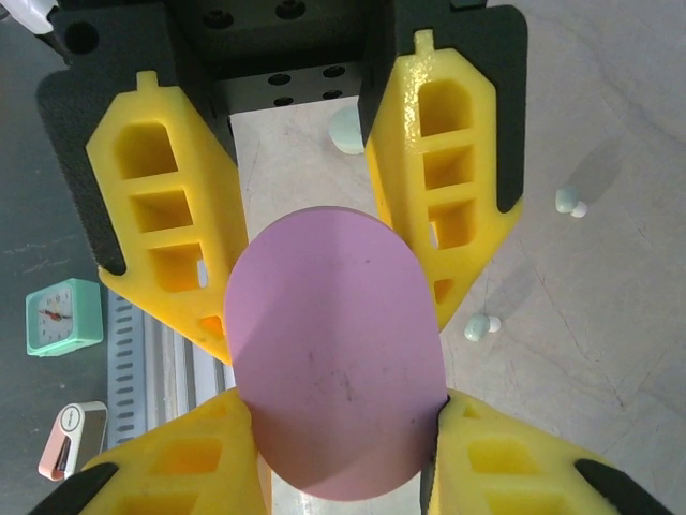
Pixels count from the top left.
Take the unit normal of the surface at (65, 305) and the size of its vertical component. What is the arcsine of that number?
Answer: 83°
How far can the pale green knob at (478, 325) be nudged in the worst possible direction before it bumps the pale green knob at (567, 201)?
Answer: 9.5 centimeters
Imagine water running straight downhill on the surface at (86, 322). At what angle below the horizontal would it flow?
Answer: 77°
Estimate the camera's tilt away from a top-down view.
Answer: 20°
